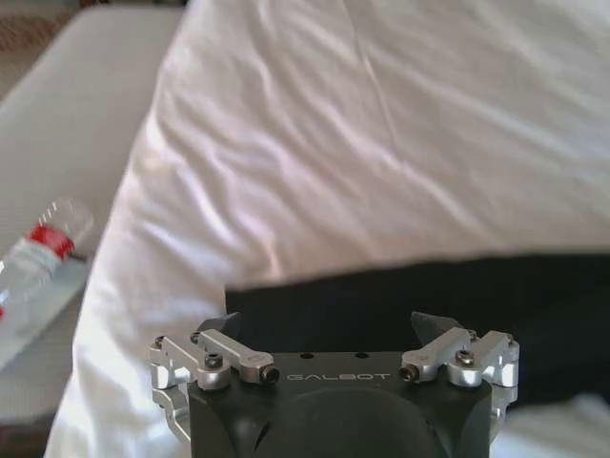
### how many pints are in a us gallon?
there are 8 pints in a us gallon.

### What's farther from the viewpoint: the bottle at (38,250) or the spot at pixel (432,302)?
The bottle at (38,250)

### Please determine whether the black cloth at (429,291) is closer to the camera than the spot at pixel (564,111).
Yes

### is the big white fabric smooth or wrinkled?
wrinkled

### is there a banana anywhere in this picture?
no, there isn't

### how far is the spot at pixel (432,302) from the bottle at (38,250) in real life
54.5 cm

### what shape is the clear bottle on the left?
it's roughly a cylinder.

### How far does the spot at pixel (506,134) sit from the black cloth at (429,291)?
38.9 cm

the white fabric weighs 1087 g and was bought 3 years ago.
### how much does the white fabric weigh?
the white fabric weighs 1087 g.

